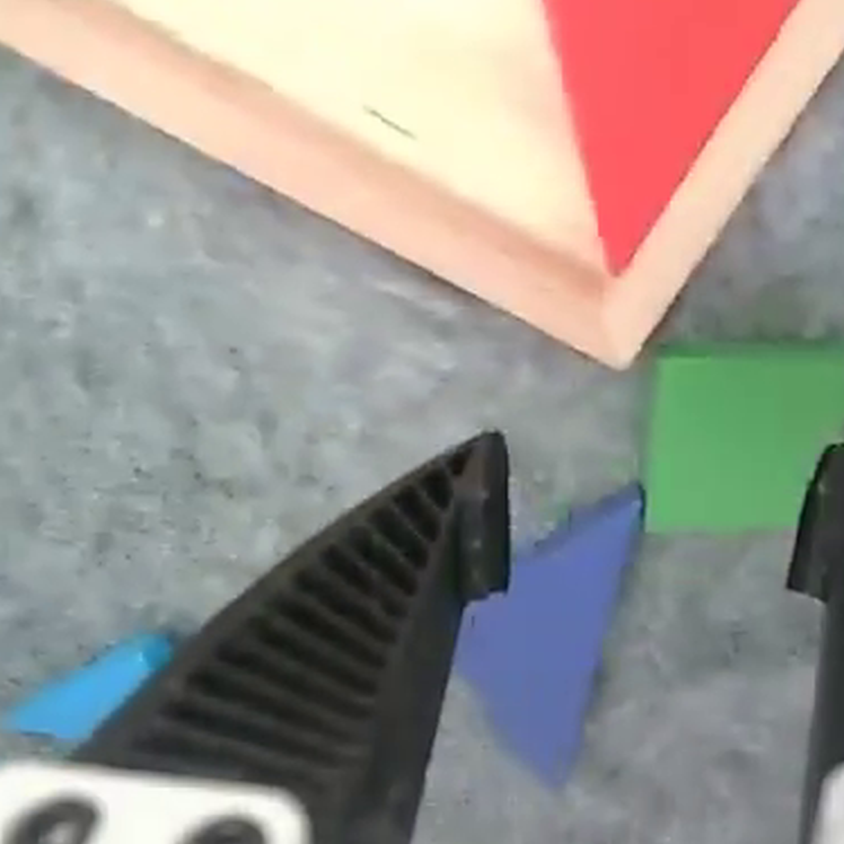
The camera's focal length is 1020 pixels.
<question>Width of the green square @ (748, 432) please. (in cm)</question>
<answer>3.5 cm.</answer>
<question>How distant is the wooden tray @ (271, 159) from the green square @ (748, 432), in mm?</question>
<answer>93 mm.</answer>
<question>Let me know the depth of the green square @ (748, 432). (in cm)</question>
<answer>18.1 cm.</answer>
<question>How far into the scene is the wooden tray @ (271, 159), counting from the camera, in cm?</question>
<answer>15.9 cm.</answer>
